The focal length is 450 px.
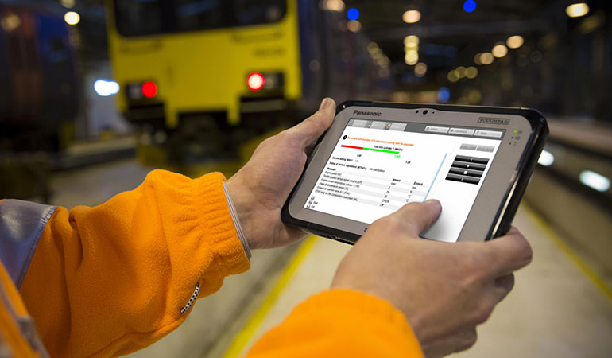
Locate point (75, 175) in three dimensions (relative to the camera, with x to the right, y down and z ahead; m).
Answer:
(-3.72, -0.06, 7.29)

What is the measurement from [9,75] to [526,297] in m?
6.61

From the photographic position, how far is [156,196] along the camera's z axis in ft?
3.76

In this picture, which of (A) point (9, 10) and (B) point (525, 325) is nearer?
(B) point (525, 325)

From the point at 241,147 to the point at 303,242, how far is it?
1.67 metres

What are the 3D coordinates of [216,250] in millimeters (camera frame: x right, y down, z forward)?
(-220, 177, 1111)

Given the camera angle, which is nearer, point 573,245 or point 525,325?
point 525,325

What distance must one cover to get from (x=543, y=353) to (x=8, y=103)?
6635 mm

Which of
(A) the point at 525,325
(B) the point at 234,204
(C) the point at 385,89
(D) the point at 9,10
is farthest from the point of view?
(C) the point at 385,89

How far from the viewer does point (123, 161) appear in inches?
355

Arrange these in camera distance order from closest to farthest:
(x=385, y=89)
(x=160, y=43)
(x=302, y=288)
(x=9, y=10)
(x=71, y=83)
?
(x=302, y=288)
(x=160, y=43)
(x=9, y=10)
(x=71, y=83)
(x=385, y=89)

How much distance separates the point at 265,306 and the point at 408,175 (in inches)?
75.4

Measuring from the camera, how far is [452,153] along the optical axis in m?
1.04

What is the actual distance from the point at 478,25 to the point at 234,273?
45.4ft

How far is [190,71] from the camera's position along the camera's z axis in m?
4.78

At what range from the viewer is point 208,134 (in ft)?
17.0

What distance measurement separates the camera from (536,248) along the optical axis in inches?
141

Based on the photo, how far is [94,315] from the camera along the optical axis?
3.40 feet

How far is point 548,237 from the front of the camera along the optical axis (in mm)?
3877

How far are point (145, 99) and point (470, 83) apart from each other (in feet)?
107

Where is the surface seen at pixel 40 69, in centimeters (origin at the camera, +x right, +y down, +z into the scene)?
(-388, -160, 660)

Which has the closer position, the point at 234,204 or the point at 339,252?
the point at 234,204

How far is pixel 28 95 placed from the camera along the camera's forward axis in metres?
6.39
